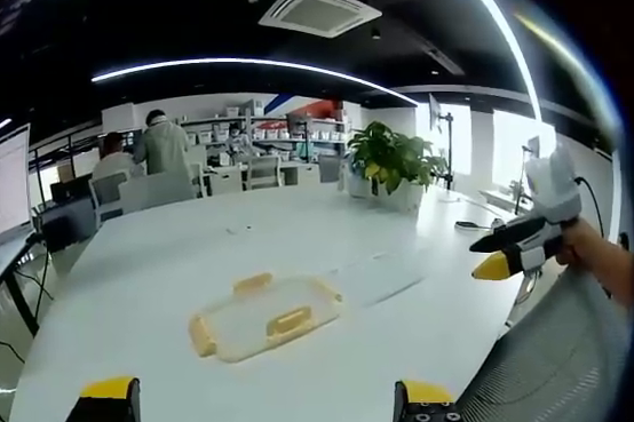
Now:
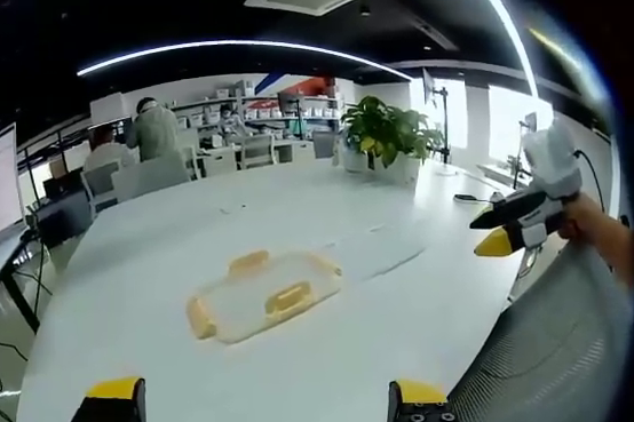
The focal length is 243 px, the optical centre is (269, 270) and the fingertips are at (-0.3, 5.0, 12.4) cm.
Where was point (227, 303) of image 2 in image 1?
[229, 323]
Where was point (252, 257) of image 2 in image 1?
[256, 279]
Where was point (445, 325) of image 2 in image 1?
[443, 350]
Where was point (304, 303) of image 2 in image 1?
[304, 327]
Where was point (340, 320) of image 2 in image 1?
[339, 345]
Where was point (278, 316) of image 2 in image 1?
[278, 338]
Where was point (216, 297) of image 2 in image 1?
[219, 317]
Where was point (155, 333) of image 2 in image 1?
[156, 346]
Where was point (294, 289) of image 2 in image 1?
[295, 314]
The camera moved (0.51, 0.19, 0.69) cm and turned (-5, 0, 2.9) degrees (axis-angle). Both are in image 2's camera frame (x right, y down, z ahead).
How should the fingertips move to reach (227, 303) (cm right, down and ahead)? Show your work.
Match in image 1: (229, 323)
Lens distortion: small
Without the rotation = (229, 323) rotated by (5, 0, -2.9) degrees = (232, 303)
Shift in x = 232 - 227 = 5 px, too small to triangulate
Estimated depth: about 30.5 cm
Right of the camera = (x - centre x) * depth / focal length = (227 - 269) * 30.5 / 243 = -5.3 cm
Down from the camera = (y - centre y) * depth / focal length = (303 - 270) * 30.5 / 243 = 4.1 cm
From the fingertips = (right, down, depth) - fingertips = (-5.3, 4.1, 30.5) - (-0.3, 5.0, 12.4) = (-5.0, -0.9, 18.1) cm
If I closed now, would that point be between the fingertips? no
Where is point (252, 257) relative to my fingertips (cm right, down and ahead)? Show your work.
Match in image 1: (256, 279)
Lens distortion: small
Without the rotation = (256, 279) rotated by (5, 0, -2.9) degrees = (256, 258)
Shift in x = 256 - 252 = 4 px, too small to triangulate
Estimated depth: about 33.8 cm
Right of the camera = (x - centre x) * depth / focal length = (252 - 269) * 33.8 / 243 = -2.4 cm
Down from the camera = (y - centre y) * depth / focal length = (257 - 270) * 33.8 / 243 = -1.8 cm
From the fingertips = (right, down, depth) - fingertips = (-2.4, -1.8, 33.8) - (-0.3, 5.0, 12.4) = (-2.1, -6.8, 21.4) cm
If I closed now, would that point be between the fingertips? no
